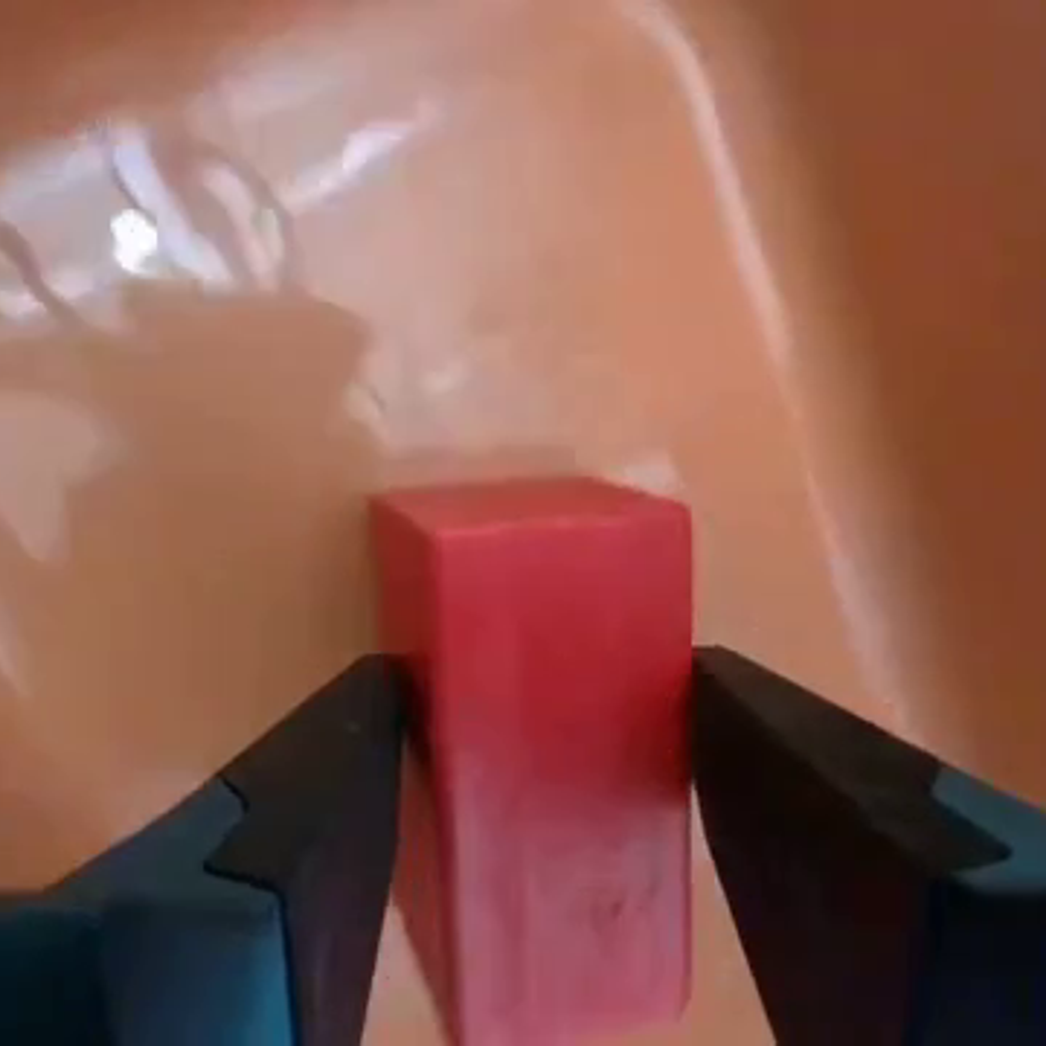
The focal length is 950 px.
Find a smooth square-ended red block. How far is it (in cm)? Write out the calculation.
Pixel: (536, 568)
Edge pixels: (408, 762), (687, 762)
Size in pixels = 687 - 408 = 279 px
Real size ~ 2.9 cm
Distance = focal length * real size / size in pixels = 950 * 2.9 / 279 = 9.9 cm
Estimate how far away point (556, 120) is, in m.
0.119
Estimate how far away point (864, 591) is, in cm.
14.0
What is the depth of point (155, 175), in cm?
10.9
